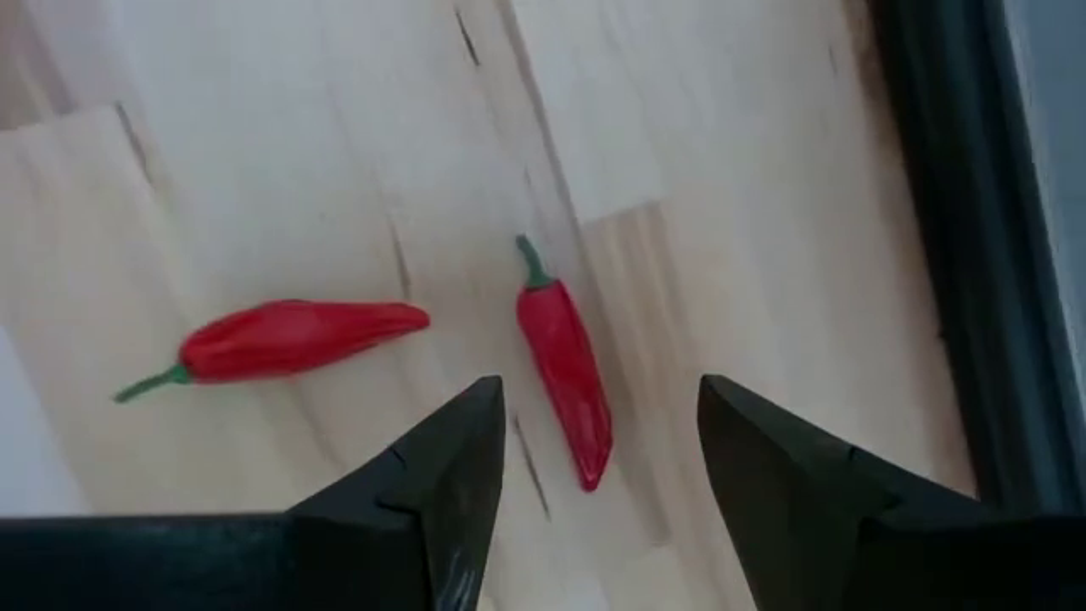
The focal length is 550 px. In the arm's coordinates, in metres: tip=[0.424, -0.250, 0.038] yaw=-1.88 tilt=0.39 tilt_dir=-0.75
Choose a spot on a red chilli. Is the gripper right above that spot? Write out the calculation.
Red chilli: pixel (548, 316)
Where the gripper would land: (573, 383)
Error right in the picture ≈ -0.006 m
Error up in the picture ≈ 0.017 m
Picture right, in the arm's axes = (cos(yaw), sin(yaw)) = (cos(-1.88), sin(-1.88)) = (-0.304, -0.953)
Picture up, in the arm's axes = (-sin(yaw), cos(yaw)) = (0.953, -0.304)
Move = error right × picture right + error up × picture up = -0.006 × (-0.304, -0.953) + 0.017 × (0.953, -0.304) = (0.018, 0.001) m
New position = tip + move = (0.424, -0.250) + (0.018, 0.001) = (0.442, -0.249) m
Length of the move = √(0.018² + 0.001²) = 0.018 m
Lined up (within 0.02 m)? 0.018 < 0.02, so yes
